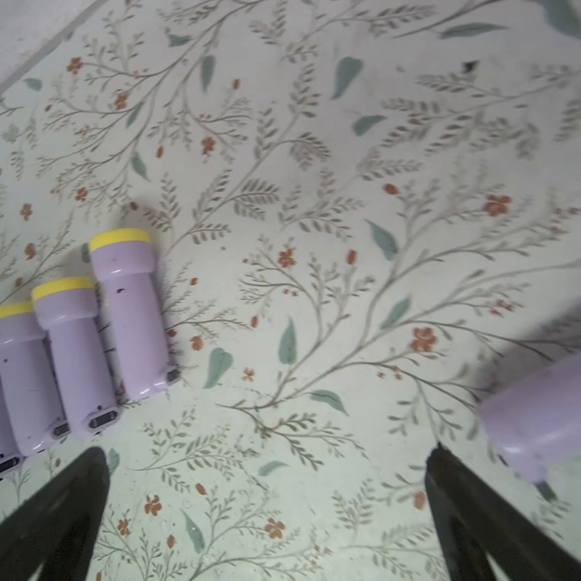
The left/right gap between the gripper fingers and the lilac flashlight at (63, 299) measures 168 millimetres left.
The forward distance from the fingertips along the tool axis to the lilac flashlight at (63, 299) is 168 millimetres.
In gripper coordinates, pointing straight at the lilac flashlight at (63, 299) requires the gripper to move down.
